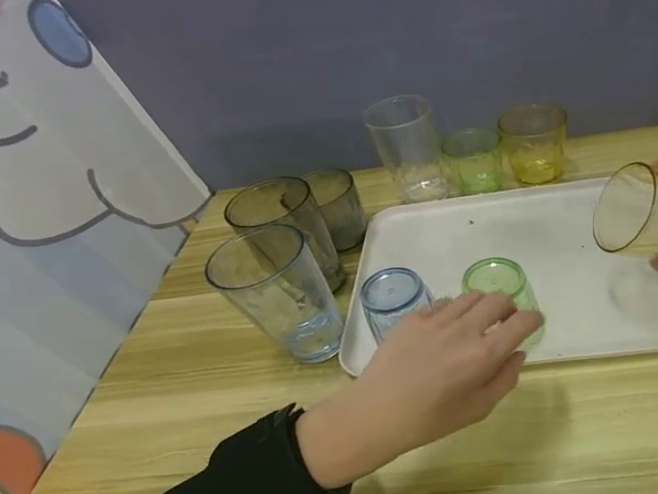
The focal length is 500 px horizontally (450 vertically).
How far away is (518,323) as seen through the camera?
293 mm

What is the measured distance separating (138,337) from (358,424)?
41.5 cm

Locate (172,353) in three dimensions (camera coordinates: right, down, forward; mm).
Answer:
(-157, 124, 595)

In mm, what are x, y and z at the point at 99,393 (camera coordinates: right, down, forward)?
(-219, 162, 585)

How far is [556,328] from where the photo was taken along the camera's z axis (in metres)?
0.419

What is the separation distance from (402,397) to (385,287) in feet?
0.567

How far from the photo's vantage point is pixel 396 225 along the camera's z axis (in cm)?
61.1

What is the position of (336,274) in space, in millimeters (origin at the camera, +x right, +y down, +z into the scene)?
(10, 33, 565)

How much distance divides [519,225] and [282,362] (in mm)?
296

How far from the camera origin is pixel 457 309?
31.0cm

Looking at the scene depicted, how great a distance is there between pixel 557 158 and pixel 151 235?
20.25 inches

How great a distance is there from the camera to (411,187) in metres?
0.634

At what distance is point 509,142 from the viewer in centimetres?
56.6

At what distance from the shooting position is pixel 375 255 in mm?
581

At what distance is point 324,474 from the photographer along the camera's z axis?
288 millimetres

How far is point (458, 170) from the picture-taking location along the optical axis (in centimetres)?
60.0
